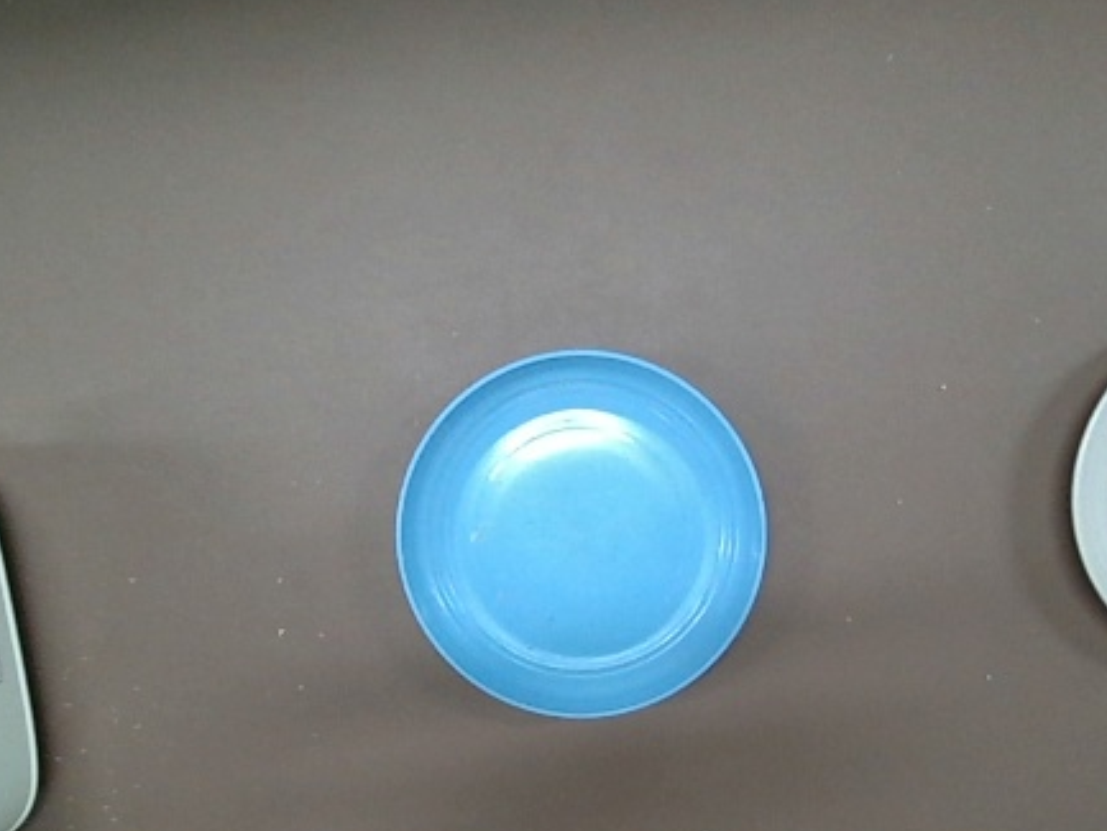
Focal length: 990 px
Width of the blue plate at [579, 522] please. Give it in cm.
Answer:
approx. 19.9cm
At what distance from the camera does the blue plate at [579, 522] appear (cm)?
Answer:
approx. 54.8cm
